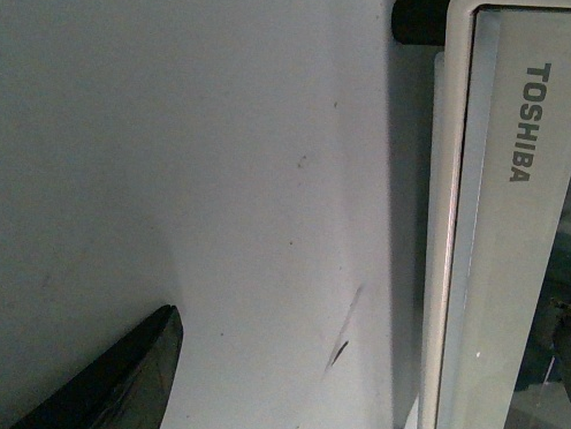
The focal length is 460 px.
Q: Is the camera closer to the point at (256, 180) than to the oven @ (522, 218)? True or false?
A: True
Q: Which one is more distant from the lens: the point at (132, 74) or the point at (344, 45)? Answer in a sentence.
A: For the point at (132, 74) versus the point at (344, 45), the deeper object is the point at (344, 45).
Q: The point at (101, 313) and the point at (316, 344): which of them is farther from the lens? Answer in a sentence.
A: Looking at the point at (101, 313) and the point at (316, 344), the one further back is the point at (316, 344).
Q: The point at (191, 58) is how far from the camera in m? Answer in a sentence.
A: The point at (191, 58) sits 0.090 m from the camera.
Q: distance camera the point at (69, 134)
Measure in m. Answer in a sentence.
A: The estimated depth of the point at (69, 134) from the camera is 0.074 m.
